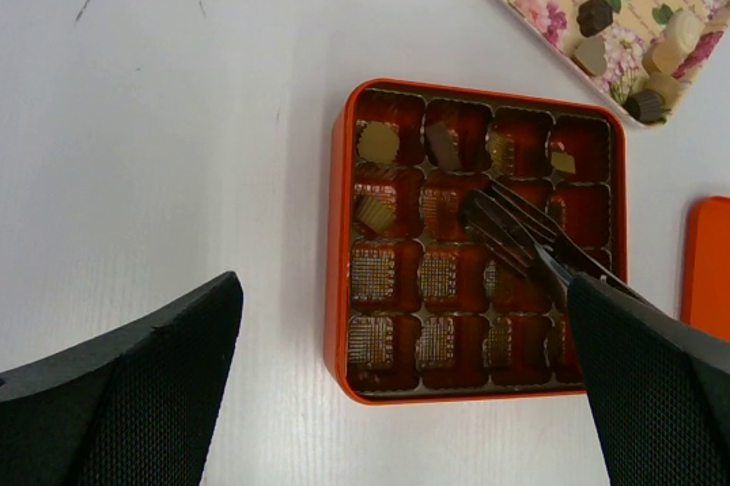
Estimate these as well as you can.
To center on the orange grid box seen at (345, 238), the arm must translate left.
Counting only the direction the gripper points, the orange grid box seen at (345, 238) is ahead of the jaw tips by 10 cm.
